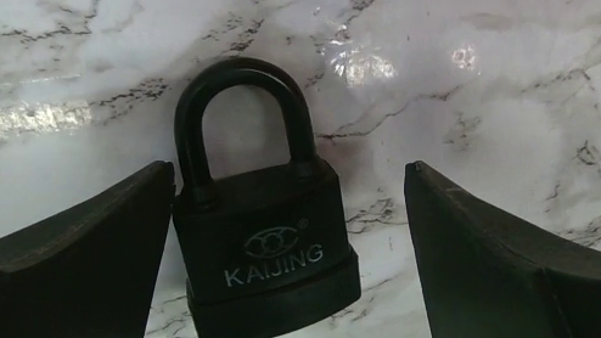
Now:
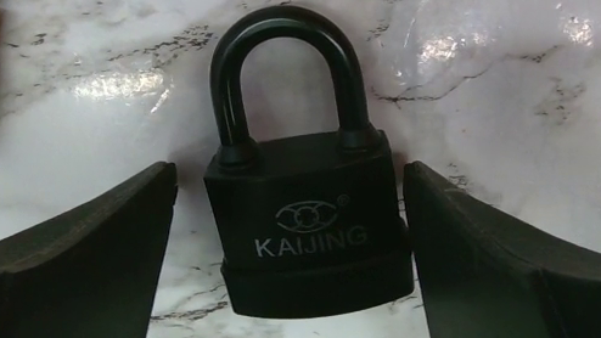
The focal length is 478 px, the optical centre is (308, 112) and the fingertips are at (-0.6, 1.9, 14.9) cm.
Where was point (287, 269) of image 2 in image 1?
[253, 294]
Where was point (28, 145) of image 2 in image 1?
out of view
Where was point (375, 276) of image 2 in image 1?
[330, 289]
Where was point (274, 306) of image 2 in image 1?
[240, 332]
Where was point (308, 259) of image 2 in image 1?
[272, 282]
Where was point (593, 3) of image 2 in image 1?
[483, 52]
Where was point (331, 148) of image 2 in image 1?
[286, 179]
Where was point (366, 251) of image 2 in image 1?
[322, 266]
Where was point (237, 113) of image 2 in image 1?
[199, 155]
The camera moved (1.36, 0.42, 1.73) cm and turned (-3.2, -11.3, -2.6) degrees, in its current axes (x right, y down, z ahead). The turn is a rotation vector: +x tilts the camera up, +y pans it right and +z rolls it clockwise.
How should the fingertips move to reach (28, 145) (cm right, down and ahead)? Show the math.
Same point in image 1: out of view, so can't triangulate
Depth ~ 14.8 cm
Right of the camera = (x - centre x) * depth / focal length = (28 - 308) * 14.8 / 478 = -8.7 cm
Down from the camera = (y - centre y) * depth / focal length = (145 - 112) * 14.8 / 478 = 1.0 cm
Offset = (right, down, depth) - fingertips = (-8.7, 1.0, 14.8) - (-0.6, 1.9, 14.9) = (-8.1, -0.9, -0.1) cm
If I closed now, would that point be between the fingertips? no
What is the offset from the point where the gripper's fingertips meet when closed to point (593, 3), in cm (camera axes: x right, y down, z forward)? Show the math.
Same point in image 1: (483, 52)
Lens distortion: small
Without the rotation = (483, 52) rotated by (3.2, 11.3, 2.6) degrees = (606, 28)
Disparity in y = 28 - 3 = 25 px
Pixels from centre = 28 - 112 = -84 px
Depth = (focal length * move down - pixels from centre * move ahead) / disparity = (478 * 0.42 - (-84) * 1.73) / 25 = (200.76 - (-145.32)) / 25 = 346.08 / 25 = 13.8 cm
Right of the camera = (x - centre x) * depth / focal length = (593 - 308) * 13.8 / 478 = 8.2 cm
Down from the camera = (y - centre y) * depth / focal length = (3 - 112) * 13.8 / 478 = -3.1 cm
Offset = (right, down, depth) - fingertips = (8.2, -3.1, 13.8) - (-0.6, 1.9, 14.9) = (8.8, -5.0, -1.1) cm
If I closed now, would that point be between the fingertips? no
